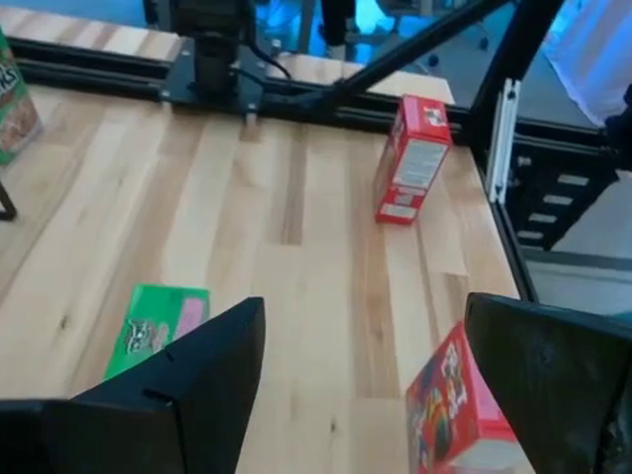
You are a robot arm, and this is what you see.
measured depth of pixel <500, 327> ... 87 millimetres
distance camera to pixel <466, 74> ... 2685 millimetres
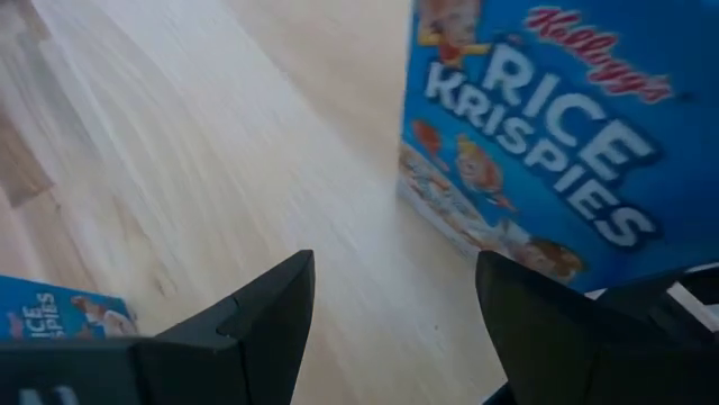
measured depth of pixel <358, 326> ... 140 millimetres
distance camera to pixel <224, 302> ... 71 millimetres
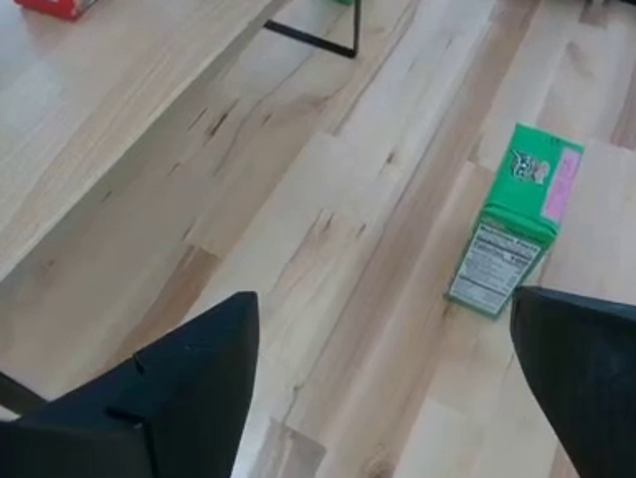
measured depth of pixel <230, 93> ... 503 millimetres
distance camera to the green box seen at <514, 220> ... 286 millimetres
